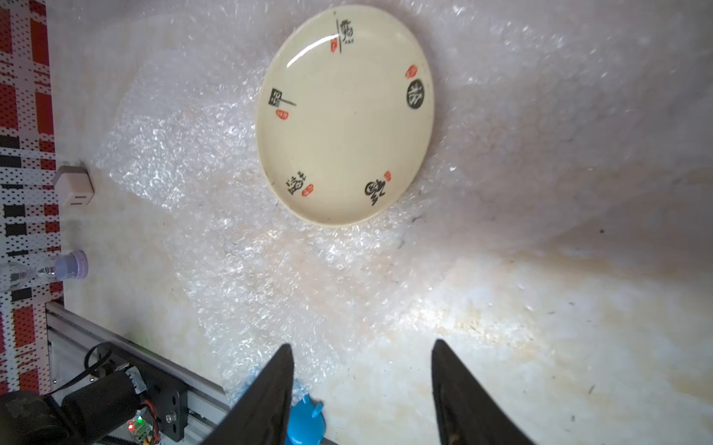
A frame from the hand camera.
Input: Should the gripper go up or down in the onboard camera view so it's aimed squarely at the bubble wrap sheet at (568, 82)?
Output: up
Input: Should the gripper go up or down in the onboard camera view so it's aimed squarely at the cream dinner plate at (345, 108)?
Output: up
Input: How far past the fingertips, in the pointing direction, is the cream dinner plate?
Output: about 15.7 cm
Input: Robot, how far forward along the gripper's axis is the bubble wrap sheet from your fingertips?
Output: about 10.8 cm
Input: Which side would I find the cream dinner plate on relative to my fingers, left or right?
Output: left
Input: Is the bubble wrap sheet left or right of the robot hand?
Output: right
